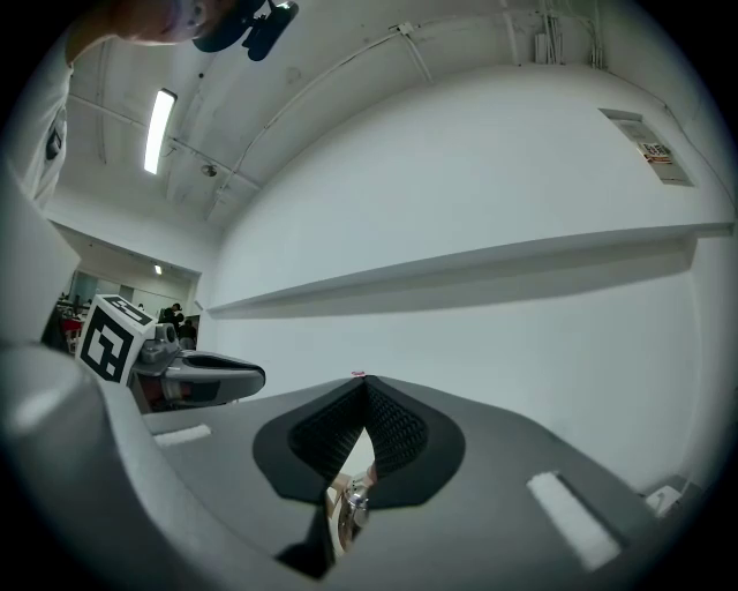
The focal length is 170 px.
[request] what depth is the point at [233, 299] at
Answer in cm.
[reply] Estimated at 149.0 cm.
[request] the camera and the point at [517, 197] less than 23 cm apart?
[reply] No
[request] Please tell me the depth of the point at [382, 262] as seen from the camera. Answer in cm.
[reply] Looks like 65.0 cm.
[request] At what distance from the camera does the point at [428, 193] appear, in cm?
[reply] Approximately 61.2 cm.
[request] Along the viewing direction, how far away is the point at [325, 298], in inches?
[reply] Estimated at 39.0 in.
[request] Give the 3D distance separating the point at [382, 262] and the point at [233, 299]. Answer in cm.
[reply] About 166.2 cm apart.
